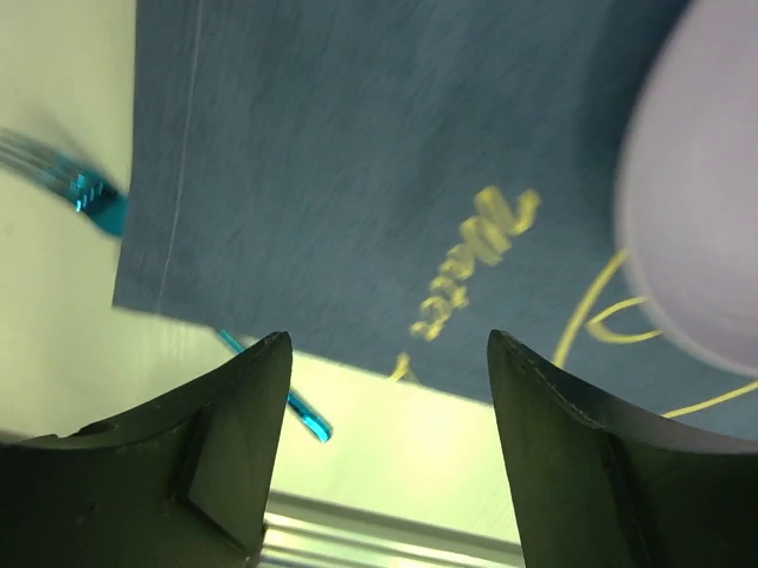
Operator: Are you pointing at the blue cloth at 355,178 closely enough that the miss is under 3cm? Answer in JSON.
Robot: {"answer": true}
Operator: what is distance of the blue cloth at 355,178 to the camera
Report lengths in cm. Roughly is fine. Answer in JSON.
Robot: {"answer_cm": 19}
